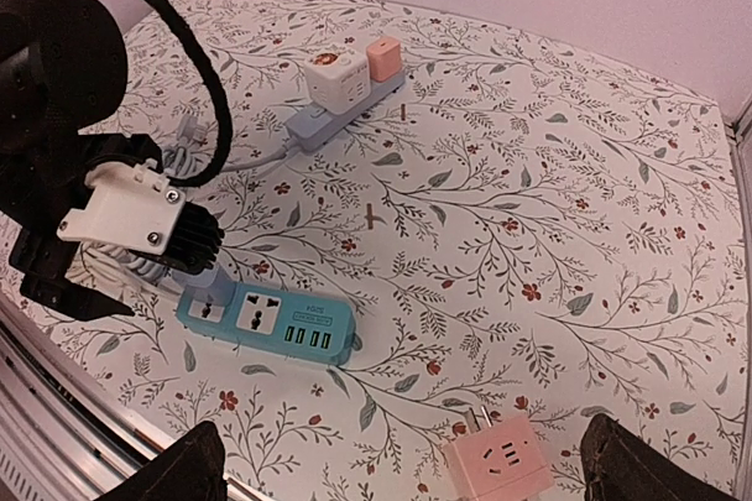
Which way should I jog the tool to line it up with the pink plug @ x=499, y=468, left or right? Right.
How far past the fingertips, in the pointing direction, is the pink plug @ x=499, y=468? ~9.4 cm.
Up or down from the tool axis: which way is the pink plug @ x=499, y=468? Down.
